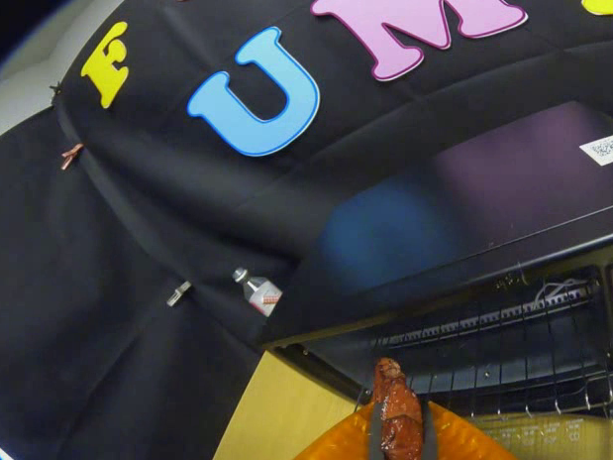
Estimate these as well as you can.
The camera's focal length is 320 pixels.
Depth of the spot at column 567, row 369 from the viewer (m)? Digits only. 0.163
Tell me how far into the scene the toaster oven @ column 518, row 262 sits, measured from the camera. (Unit: m) Digits only. 0.115
What depth does the camera see the spot at column 387, row 74 at (m)? Digits only. 0.587
Compute the depth of the spot at column 154, row 225 in camera coordinates. (Unit: m) Digits only. 0.991
Quick one: depth of the spot at column 184, row 391 (m)? Digits only. 0.821
How far away does the spot at column 601, row 395 sit from the point where this was shot (m)? Digits only. 0.122
The spot at column 246, row 191 is it farther from camera than the spot at column 509, row 178? (Y/N) Y
